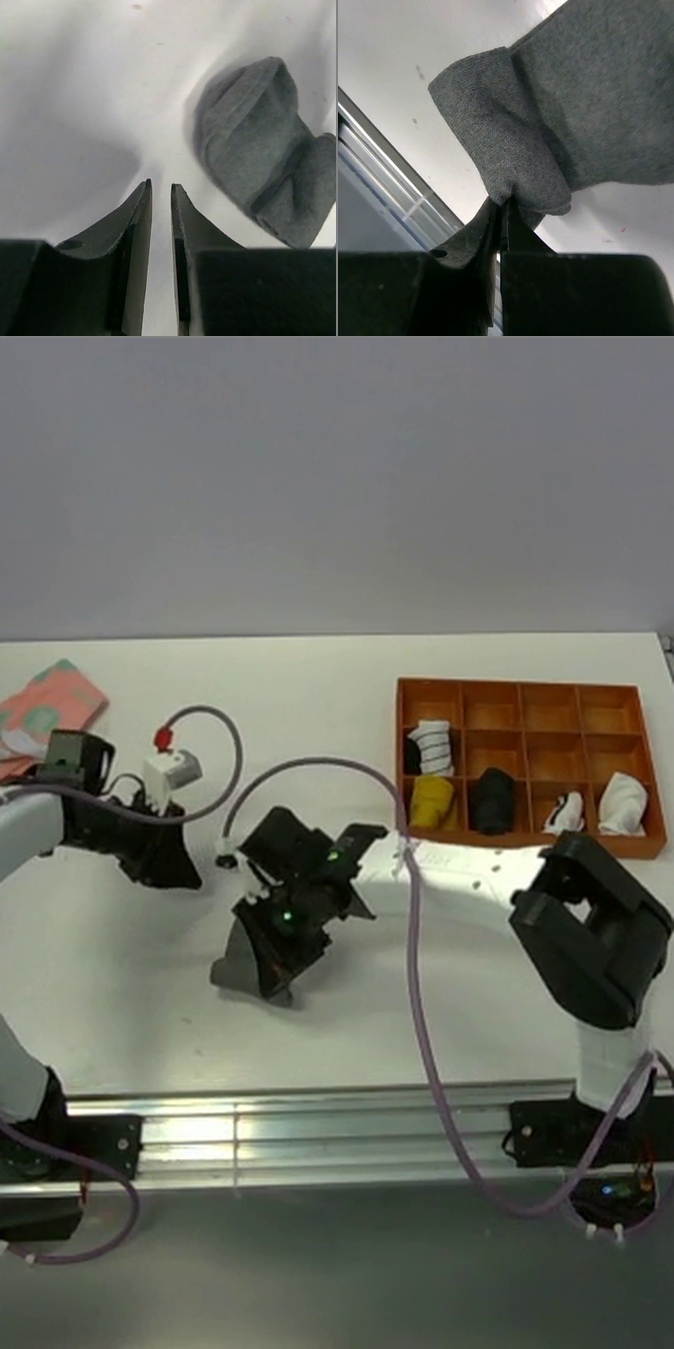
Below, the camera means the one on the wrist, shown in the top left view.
(1) fingertips to the grey sock at 267,144 under 200 millimetres? (yes/no)
Solution: Yes.
